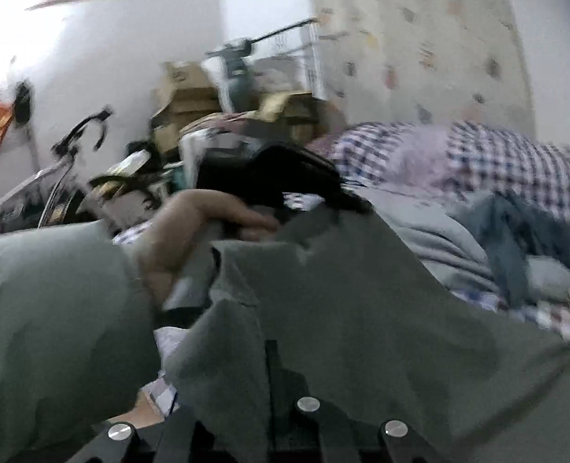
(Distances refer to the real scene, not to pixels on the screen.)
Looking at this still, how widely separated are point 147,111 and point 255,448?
7.241 ft

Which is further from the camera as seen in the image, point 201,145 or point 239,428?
point 201,145

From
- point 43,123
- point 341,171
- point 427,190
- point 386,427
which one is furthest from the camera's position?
point 43,123

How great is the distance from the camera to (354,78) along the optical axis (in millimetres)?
1480

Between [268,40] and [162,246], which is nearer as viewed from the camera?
[162,246]

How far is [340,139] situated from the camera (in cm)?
110.5

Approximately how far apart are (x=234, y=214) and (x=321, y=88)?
1712 mm

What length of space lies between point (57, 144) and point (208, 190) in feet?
4.660

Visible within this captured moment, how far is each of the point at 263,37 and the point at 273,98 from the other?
1.980ft

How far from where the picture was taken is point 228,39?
6.870 ft

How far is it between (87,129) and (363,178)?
175.6 cm

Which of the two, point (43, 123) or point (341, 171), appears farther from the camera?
point (43, 123)

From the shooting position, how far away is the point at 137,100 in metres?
1.715

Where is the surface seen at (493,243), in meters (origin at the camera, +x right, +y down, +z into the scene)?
(0.338, 0.004, 0.368)

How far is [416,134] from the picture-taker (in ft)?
3.159

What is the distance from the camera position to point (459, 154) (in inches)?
30.87

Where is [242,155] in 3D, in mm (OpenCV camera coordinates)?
(-32, -60, 215)

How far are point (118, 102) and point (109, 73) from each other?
26.0cm

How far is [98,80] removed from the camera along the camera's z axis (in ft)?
4.836

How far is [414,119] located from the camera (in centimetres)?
131.6

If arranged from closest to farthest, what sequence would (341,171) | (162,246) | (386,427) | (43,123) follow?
1. (386,427)
2. (162,246)
3. (341,171)
4. (43,123)

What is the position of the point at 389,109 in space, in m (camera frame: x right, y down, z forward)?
(0.585, -0.692, 1.399)

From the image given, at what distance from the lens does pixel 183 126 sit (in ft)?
5.126
